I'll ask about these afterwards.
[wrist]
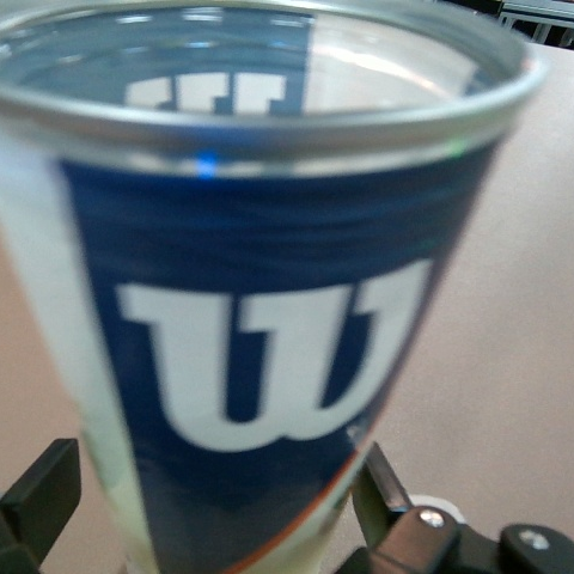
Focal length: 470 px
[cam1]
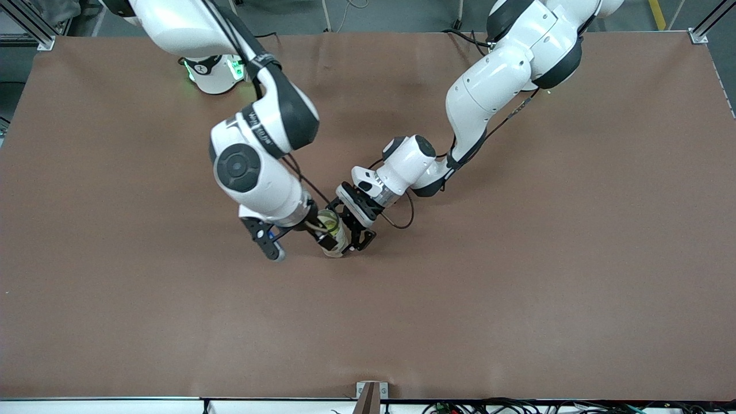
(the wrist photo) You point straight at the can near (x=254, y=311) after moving 0.012 meters to the right and 0.063 meters up.
